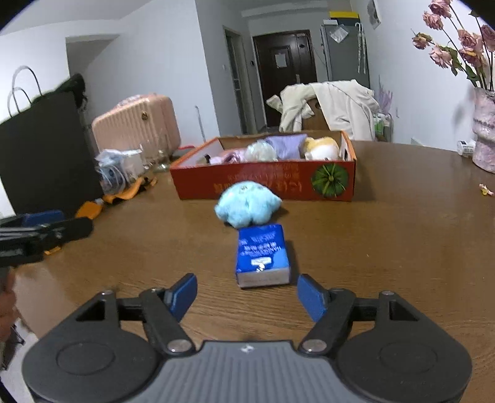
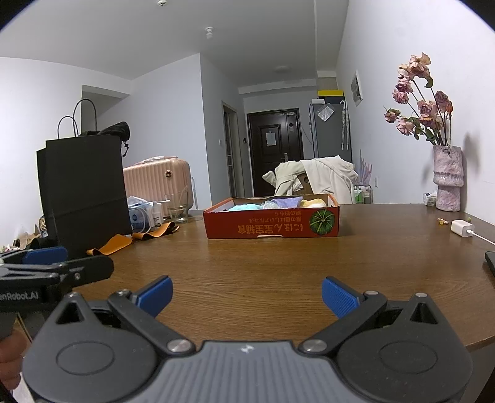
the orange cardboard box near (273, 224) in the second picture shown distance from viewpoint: 53.2 centimetres
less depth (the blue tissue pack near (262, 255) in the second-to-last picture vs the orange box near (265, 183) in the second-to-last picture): The blue tissue pack
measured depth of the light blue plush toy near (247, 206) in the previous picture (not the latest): 32.6 centimetres
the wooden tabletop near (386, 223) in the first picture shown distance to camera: 28.4 centimetres
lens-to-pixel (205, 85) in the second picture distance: 289.0 centimetres
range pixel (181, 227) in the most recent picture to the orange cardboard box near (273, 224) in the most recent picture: 34.4 centimetres
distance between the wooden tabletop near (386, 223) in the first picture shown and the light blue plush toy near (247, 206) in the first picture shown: 20.2 centimetres
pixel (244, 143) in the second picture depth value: 476.1 centimetres
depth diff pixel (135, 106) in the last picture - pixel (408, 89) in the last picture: 251.6 centimetres
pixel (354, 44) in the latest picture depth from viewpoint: 163.5 centimetres
